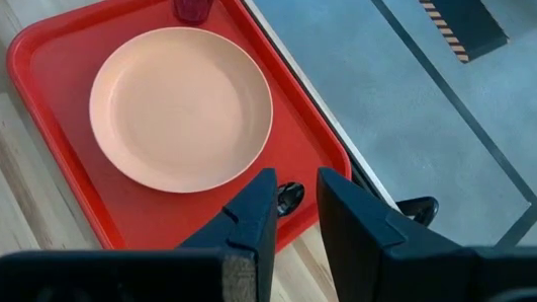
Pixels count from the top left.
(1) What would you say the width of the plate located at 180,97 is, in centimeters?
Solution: 25.0 cm
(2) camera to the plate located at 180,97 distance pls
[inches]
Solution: 19.5 in
